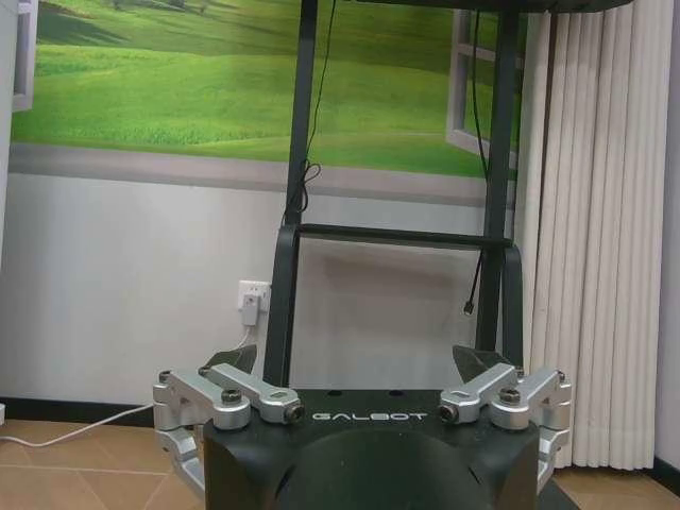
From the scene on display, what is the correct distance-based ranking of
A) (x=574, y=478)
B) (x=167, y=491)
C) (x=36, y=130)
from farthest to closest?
(x=36, y=130) > (x=574, y=478) > (x=167, y=491)

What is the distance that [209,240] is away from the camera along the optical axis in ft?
3.886

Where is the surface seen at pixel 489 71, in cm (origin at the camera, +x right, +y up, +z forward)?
(45.4, 55.0, 121.1)

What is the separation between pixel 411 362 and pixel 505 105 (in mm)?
747

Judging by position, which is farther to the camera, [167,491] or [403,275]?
[403,275]

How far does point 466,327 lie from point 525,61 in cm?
78.3

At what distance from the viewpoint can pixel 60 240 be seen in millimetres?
1168

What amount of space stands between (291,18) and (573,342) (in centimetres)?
117.9

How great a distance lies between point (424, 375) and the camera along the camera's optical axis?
121.7 centimetres

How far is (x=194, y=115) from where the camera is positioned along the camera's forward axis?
117.6 centimetres

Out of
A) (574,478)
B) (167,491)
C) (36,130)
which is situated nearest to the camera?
(167,491)

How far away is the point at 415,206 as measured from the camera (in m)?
1.208

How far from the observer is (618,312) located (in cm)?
107.5

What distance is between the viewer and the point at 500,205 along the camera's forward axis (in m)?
1.069

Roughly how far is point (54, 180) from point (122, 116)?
263 millimetres

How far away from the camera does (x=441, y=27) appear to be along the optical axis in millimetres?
1202

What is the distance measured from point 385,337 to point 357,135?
590 mm

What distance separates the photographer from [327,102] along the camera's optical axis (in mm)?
1192

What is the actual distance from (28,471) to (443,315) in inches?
42.90

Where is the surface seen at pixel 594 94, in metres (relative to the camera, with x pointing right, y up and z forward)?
(0.682, 0.433, 1.080)

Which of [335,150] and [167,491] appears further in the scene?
[335,150]

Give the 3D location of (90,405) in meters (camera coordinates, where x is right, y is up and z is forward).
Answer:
(-0.690, -0.416, 1.168)
